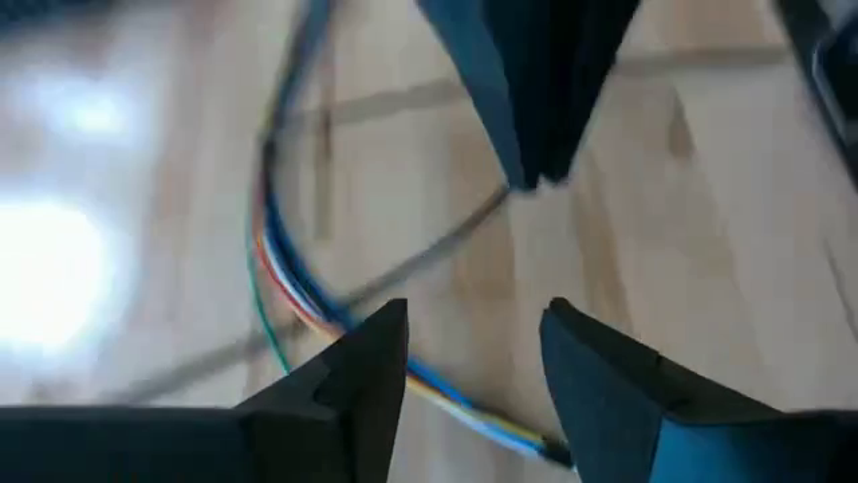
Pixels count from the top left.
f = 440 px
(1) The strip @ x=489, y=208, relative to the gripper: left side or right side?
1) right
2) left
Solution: 1) right
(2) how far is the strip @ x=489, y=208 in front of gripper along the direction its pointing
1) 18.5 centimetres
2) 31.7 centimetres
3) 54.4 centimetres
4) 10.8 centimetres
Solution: 4) 10.8 centimetres
